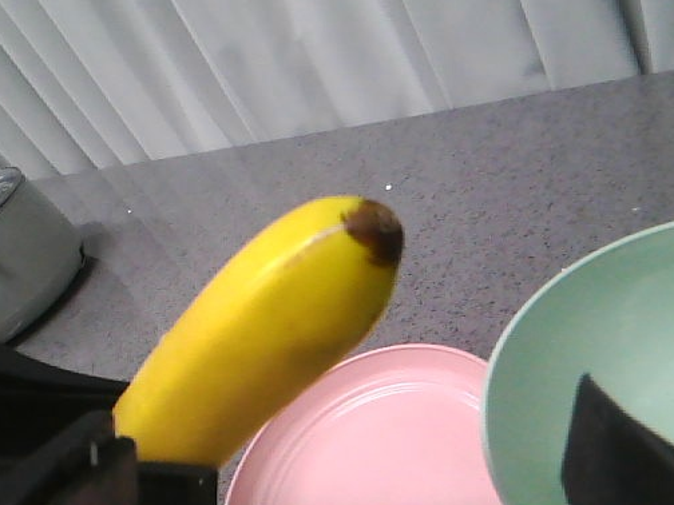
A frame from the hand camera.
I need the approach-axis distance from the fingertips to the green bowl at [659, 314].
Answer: ~211 mm
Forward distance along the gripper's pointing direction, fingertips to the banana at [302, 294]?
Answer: ~38 mm
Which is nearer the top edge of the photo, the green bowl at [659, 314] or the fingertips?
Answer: the green bowl at [659, 314]
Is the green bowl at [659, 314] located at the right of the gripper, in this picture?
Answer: yes
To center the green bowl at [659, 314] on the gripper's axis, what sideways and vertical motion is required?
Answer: right by 161 mm / down by 67 mm
